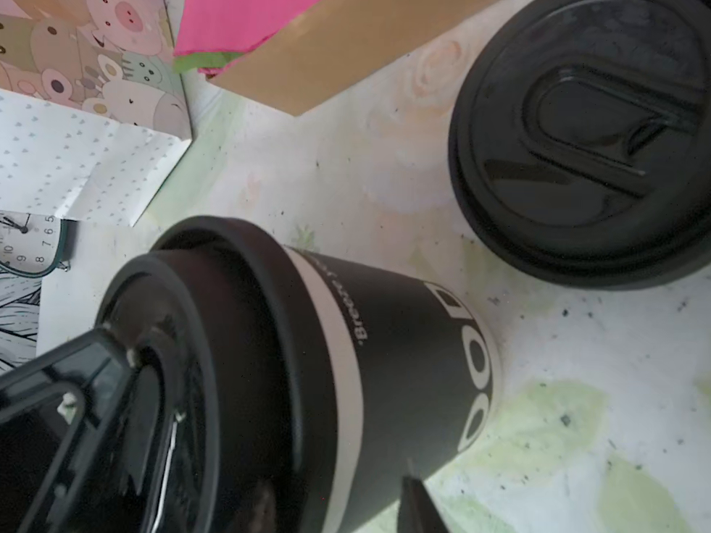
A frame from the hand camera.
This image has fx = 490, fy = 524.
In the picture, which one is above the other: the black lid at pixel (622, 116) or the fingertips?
the black lid at pixel (622, 116)

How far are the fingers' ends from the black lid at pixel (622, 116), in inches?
4.5 in

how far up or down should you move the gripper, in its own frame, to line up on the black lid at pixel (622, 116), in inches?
2.1 in up

